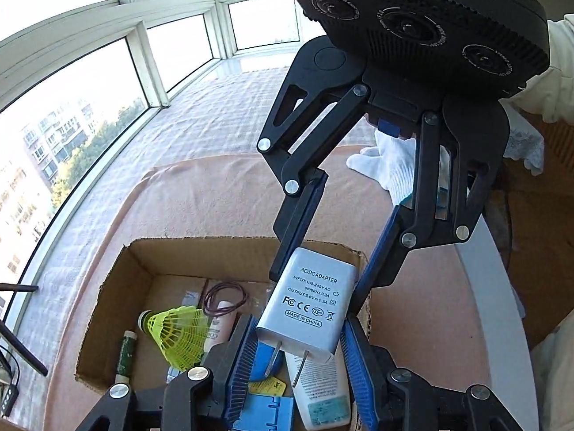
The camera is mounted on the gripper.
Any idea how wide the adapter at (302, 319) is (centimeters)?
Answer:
3.2 centimeters
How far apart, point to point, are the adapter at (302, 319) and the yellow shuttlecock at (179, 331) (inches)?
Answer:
6.5 inches
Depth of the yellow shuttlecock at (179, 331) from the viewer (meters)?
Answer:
0.221 meters
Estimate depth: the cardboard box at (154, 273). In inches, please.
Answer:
11.9 inches
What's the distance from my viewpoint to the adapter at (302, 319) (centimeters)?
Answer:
10.5 centimeters
